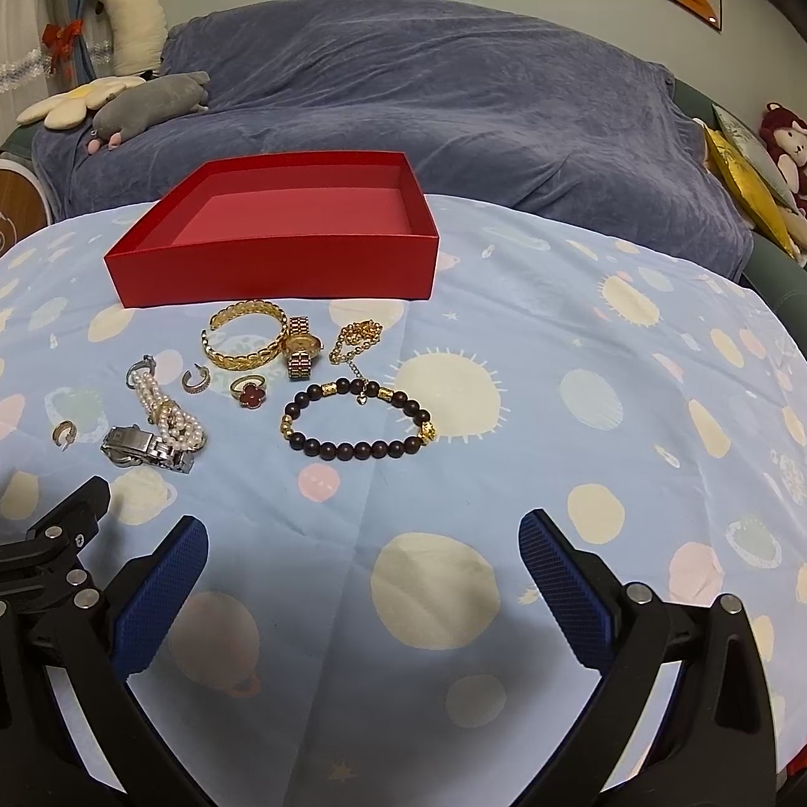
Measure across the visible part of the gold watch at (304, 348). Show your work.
Actual size ≈ 2.2 cm
Edges: (283, 348), (321, 348)
Apparent size = 321 - 283 = 38 px
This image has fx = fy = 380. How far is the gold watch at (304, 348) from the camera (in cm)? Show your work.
Distance = focal length · actual size / apparent size = 380 · 2.2 / 38 = 22.0 cm
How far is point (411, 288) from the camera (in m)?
0.25
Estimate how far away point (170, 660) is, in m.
0.11
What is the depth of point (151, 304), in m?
0.26
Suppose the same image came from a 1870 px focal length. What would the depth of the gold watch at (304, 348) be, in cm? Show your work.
Distance = focal length · actual size / apparent size = 1870 · 2.2 / 38 = 108.3 cm
